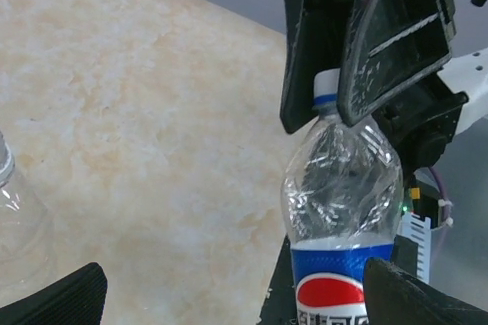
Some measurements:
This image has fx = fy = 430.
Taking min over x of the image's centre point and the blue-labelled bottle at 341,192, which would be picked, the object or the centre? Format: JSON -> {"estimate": "the centre"}
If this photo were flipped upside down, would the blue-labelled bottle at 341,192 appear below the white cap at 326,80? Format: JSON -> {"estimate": "no"}
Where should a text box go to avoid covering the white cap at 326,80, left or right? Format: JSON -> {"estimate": "left"}
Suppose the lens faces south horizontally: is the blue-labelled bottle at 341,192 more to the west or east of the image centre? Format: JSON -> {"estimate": "west"}
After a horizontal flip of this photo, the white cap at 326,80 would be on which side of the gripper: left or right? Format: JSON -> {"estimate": "left"}
